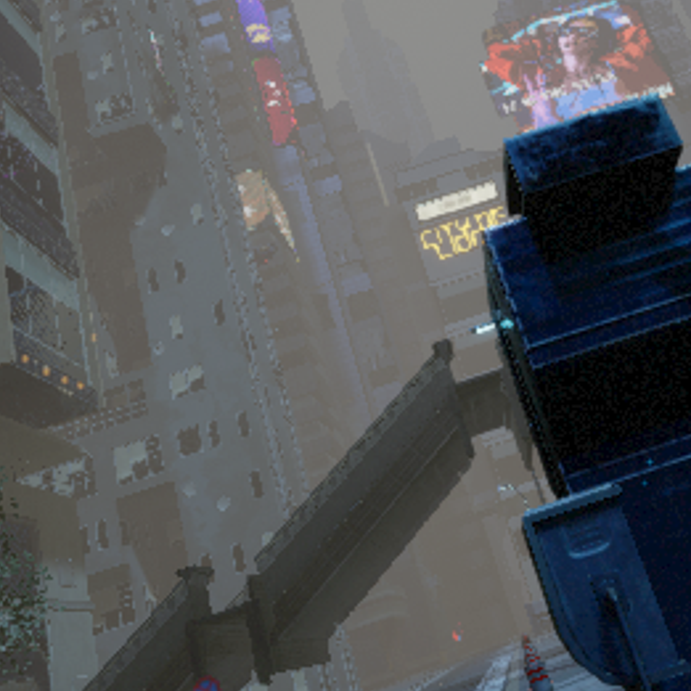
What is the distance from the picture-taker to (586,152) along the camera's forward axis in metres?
5.35

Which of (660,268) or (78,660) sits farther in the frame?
(78,660)

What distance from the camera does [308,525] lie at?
63.5 ft

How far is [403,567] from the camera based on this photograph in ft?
245

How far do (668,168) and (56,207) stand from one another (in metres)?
31.4

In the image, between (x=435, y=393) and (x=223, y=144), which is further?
(x=223, y=144)

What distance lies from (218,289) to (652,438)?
40.6m

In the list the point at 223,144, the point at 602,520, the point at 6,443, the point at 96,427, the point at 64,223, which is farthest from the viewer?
the point at 223,144

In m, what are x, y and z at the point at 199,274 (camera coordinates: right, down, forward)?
(-7.29, -3.95, 45.53)

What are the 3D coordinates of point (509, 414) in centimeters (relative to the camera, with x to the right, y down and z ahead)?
(438, 172, 2189)

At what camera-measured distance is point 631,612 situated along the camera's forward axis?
13.1 ft

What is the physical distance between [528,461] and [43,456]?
65.2 ft

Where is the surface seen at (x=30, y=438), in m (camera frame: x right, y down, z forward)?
(-10.71, 3.04, 31.73)

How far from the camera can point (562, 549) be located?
4.15m

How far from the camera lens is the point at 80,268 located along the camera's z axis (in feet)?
109

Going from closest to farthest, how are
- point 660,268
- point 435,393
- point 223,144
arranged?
point 660,268
point 435,393
point 223,144

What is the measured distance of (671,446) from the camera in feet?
17.8

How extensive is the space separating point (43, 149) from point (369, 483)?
21996 mm

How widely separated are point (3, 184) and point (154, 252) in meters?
16.7

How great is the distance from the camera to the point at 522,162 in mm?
5414

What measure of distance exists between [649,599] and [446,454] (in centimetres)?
1617

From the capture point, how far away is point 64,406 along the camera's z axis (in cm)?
3034

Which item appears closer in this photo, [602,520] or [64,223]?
[602,520]
